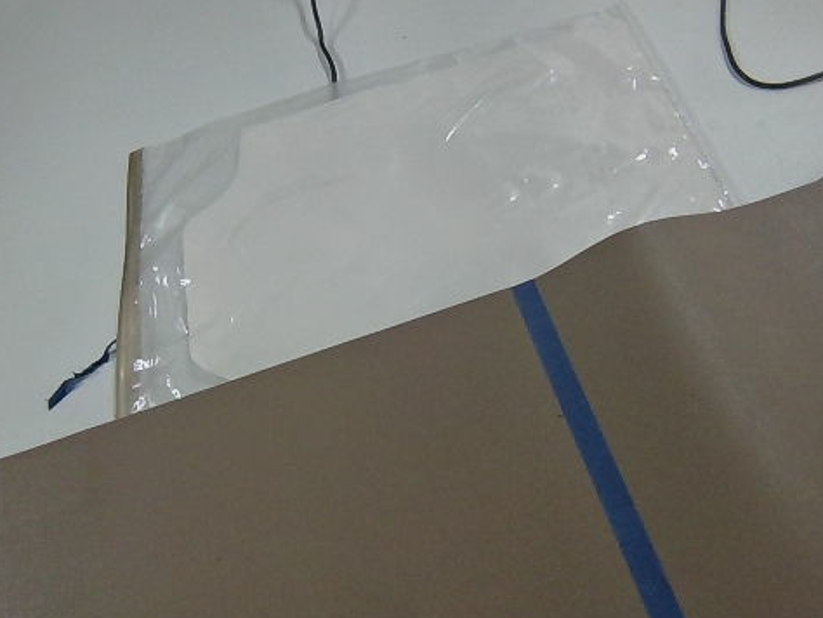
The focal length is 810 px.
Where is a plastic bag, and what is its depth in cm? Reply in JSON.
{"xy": [327, 216], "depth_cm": 52.4}
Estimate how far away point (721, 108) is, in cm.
50.9
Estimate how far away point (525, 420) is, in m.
0.304
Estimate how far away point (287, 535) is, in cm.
30.0
